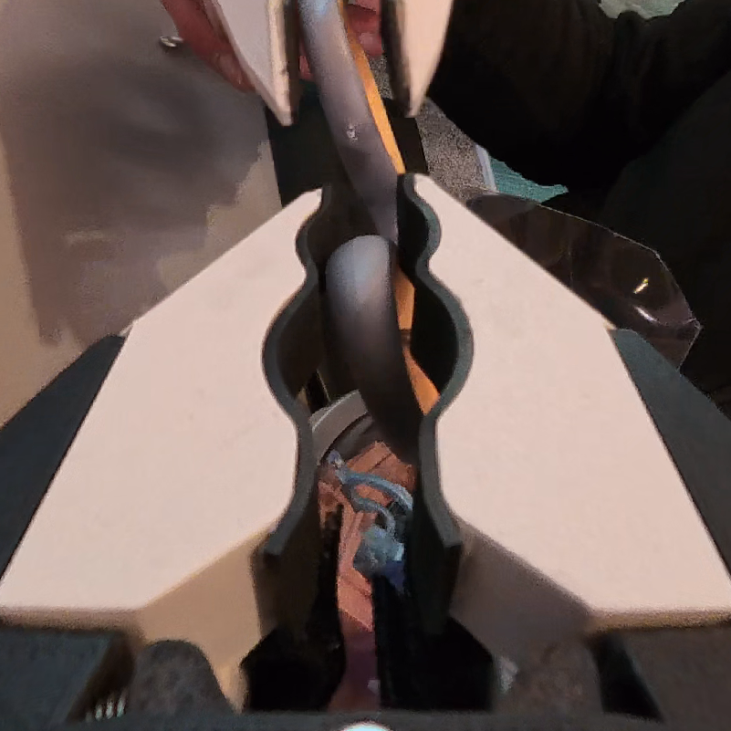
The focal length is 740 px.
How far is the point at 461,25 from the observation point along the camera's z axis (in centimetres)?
36.0

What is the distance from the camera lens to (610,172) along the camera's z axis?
18.68 inches

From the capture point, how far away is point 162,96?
0.29m

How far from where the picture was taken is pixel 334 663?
0.863 feet

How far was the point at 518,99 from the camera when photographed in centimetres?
41.4

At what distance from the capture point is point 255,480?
3.04 inches

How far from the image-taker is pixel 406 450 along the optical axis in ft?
0.40

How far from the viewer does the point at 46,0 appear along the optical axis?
261 millimetres

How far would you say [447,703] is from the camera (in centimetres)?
19.0
